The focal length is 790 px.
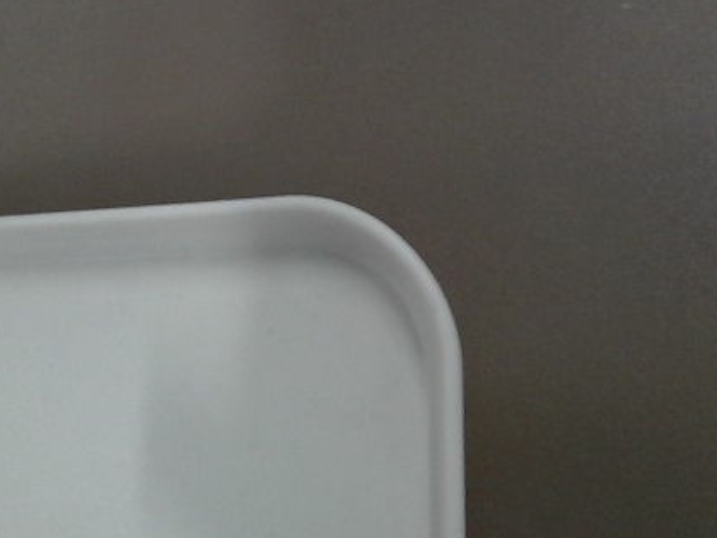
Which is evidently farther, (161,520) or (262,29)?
(262,29)

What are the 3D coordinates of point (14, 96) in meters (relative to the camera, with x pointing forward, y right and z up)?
(0.261, -0.111, 0.056)

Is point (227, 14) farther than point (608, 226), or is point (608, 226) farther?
point (227, 14)

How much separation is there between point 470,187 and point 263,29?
80 mm

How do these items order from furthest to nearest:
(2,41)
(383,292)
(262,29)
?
(2,41) → (262,29) → (383,292)

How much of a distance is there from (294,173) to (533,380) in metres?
0.088

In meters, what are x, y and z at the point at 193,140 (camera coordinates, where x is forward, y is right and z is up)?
(0.238, -0.049, 0.038)

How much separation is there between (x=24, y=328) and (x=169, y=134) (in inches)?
2.75

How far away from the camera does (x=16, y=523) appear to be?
0.209 m

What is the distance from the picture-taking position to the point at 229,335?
0.676 feet

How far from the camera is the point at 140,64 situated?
24.7 cm

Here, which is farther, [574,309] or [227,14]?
[227,14]

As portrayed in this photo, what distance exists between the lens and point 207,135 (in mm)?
236

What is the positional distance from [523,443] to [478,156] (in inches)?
3.01

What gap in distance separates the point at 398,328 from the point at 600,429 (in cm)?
5.6

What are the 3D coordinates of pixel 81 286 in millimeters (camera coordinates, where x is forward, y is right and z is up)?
(217, -75, -5)

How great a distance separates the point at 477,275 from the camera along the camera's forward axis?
0.207 m

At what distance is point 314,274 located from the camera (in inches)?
8.01

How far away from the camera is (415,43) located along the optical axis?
0.222m

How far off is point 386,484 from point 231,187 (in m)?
0.097

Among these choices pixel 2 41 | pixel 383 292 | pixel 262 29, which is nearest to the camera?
pixel 383 292

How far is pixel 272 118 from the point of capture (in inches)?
9.10

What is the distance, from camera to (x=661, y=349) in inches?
7.54
